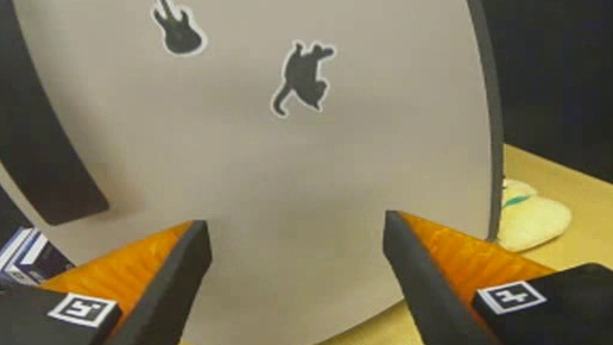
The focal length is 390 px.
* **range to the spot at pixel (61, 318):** 7.3 cm
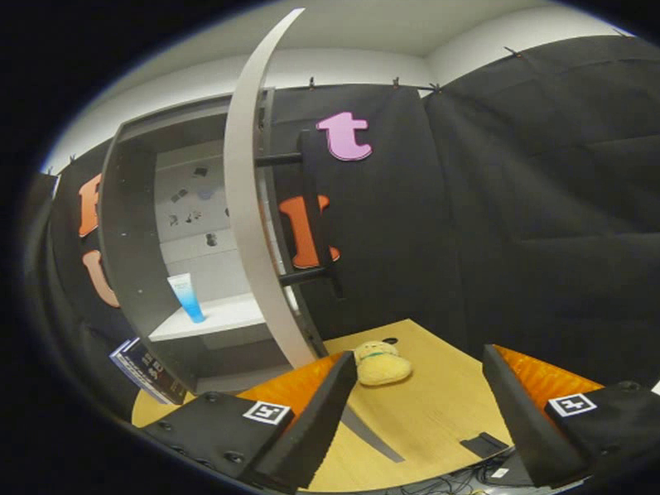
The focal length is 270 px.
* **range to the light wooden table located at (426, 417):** 46.9 cm
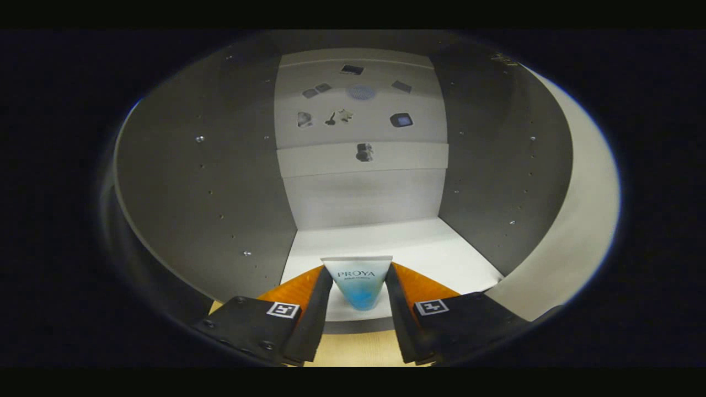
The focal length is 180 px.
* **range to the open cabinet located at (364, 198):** 44.1 cm
